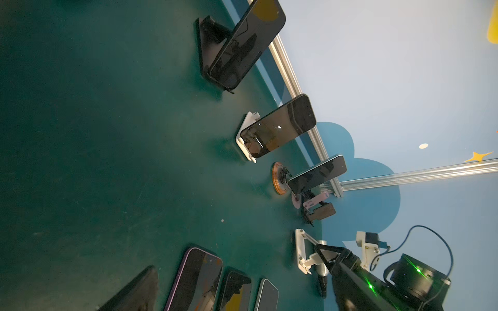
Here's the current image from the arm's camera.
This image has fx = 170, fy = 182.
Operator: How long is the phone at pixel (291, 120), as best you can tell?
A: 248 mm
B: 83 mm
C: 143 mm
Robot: C: 143 mm
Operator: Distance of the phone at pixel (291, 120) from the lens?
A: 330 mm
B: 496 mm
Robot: A: 330 mm
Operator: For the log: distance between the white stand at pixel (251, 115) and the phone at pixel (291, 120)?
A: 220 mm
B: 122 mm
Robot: B: 122 mm
